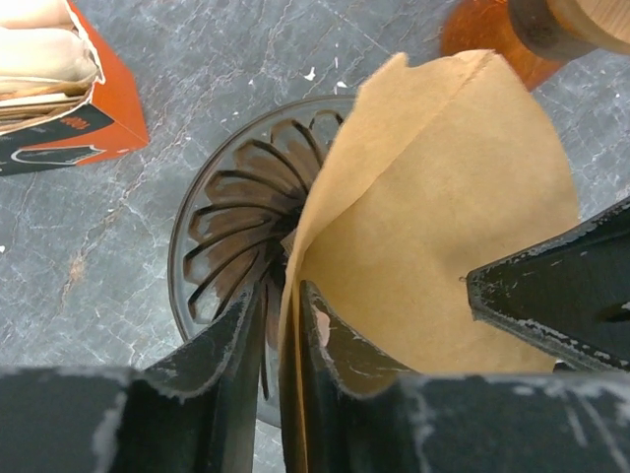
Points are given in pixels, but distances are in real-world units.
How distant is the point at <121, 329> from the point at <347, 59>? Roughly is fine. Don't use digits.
Twenty-seven centimetres.
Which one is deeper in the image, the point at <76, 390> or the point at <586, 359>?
The point at <586, 359>.
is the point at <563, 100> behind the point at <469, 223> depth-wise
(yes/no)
Yes.
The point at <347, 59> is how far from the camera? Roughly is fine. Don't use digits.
Thirty-three centimetres.
